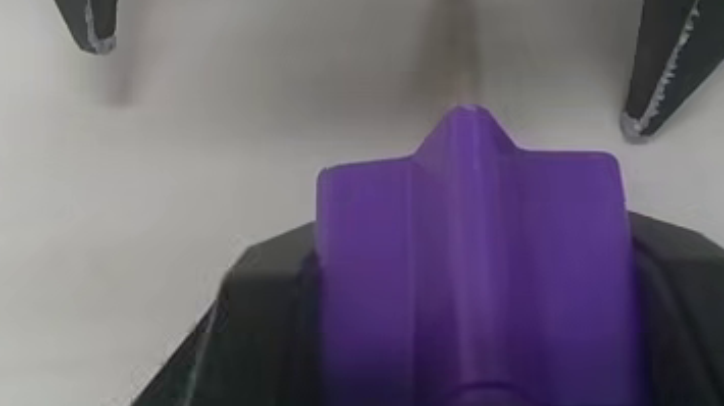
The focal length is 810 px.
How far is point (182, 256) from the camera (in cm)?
10.9
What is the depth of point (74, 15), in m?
0.11
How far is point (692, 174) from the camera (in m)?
0.11
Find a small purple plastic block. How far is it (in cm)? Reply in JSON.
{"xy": [480, 286], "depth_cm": 7.0}
